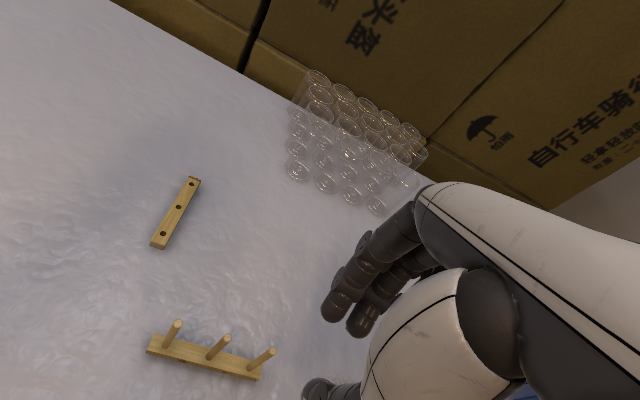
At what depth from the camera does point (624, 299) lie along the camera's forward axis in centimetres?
6.4

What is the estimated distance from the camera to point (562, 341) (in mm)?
70

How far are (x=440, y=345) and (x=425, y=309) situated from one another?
11 mm

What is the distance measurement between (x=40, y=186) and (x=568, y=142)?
1.241 m

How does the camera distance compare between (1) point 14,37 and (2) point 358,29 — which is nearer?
(1) point 14,37

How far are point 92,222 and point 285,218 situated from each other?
30.0 cm

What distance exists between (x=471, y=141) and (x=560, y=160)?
11.50 inches

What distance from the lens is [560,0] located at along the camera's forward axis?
690 millimetres

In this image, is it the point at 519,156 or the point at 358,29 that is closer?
the point at 358,29

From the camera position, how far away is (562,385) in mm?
68

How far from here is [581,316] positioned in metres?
0.068

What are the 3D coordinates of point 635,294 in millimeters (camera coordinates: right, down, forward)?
(65, 19, 64)

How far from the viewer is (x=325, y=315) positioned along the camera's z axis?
23.3 centimetres

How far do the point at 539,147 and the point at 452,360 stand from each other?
43.07 inches

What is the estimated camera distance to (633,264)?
0.070m

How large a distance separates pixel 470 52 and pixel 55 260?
917 millimetres

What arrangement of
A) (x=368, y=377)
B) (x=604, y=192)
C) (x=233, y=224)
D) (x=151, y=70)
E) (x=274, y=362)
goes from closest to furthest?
(x=368, y=377) < (x=274, y=362) < (x=233, y=224) < (x=151, y=70) < (x=604, y=192)

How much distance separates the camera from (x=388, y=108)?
0.910 m

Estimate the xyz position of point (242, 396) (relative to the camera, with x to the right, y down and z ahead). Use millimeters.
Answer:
(-97, 245, 390)

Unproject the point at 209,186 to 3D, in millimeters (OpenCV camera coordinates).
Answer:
(-197, -24, 557)

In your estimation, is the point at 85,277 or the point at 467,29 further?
the point at 467,29

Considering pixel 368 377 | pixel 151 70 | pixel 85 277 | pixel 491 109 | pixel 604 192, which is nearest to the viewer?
pixel 368 377

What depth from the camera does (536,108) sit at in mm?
873
